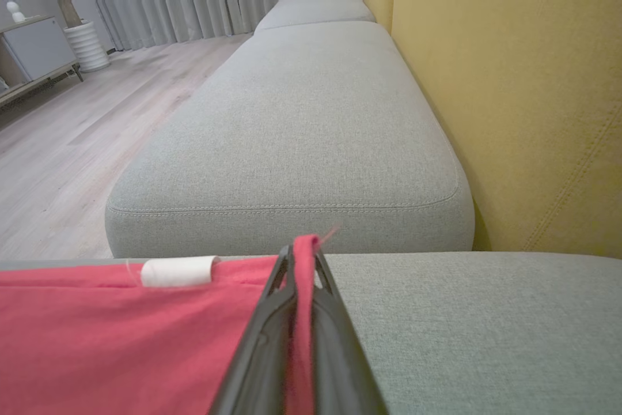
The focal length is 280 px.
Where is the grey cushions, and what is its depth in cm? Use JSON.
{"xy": [303, 132], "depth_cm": 43.4}
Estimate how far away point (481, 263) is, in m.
0.253
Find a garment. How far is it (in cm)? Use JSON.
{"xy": [72, 340], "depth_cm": 16.4}
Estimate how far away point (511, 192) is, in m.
0.360
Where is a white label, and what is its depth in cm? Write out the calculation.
Position in the image: (177, 271)
Edge pixels: (140, 274), (211, 270)
Apparent size = sqrt((211 - 140)**2 + (274 - 270)**2) = 71 px
True size ~ 4.9 cm
Depth = focal length * true size / apparent size = 280 * 4.9 / 71 = 19.3 cm
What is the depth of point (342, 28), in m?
0.940
